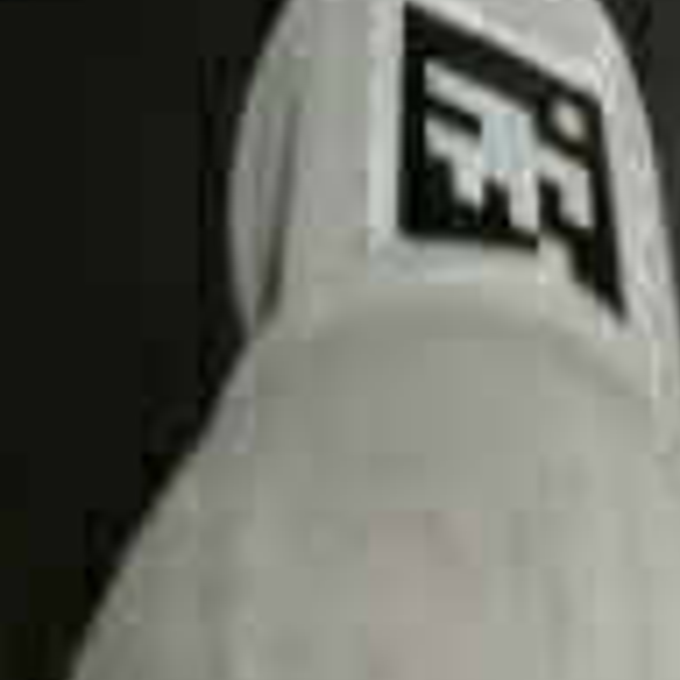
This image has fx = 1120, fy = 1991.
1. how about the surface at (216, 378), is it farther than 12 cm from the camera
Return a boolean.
True
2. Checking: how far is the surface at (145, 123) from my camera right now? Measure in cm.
21.0 cm
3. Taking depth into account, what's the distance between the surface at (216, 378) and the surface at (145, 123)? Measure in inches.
1.3 in
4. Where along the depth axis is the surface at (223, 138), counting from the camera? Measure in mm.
211 mm
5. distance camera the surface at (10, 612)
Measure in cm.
18.9 cm
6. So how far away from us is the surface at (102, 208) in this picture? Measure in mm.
206 mm
